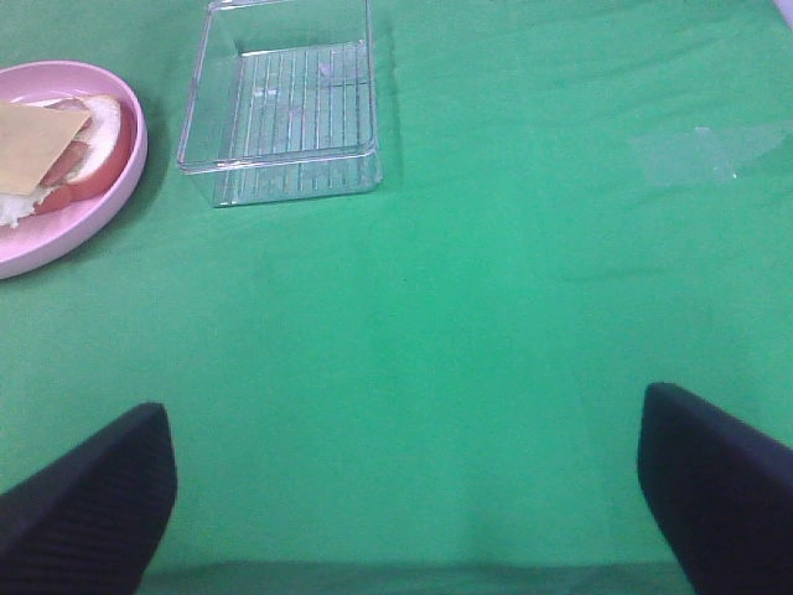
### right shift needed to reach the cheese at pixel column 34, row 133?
no

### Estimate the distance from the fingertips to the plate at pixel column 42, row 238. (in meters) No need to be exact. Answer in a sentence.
The plate at pixel column 42, row 238 lies roughly 0.39 meters from the fingertips.

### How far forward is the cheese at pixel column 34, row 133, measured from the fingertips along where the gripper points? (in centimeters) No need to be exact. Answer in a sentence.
Ignoring sideways offset, the cheese at pixel column 34, row 133 is ahead of the fingertips along the approach axis by 36 centimeters.

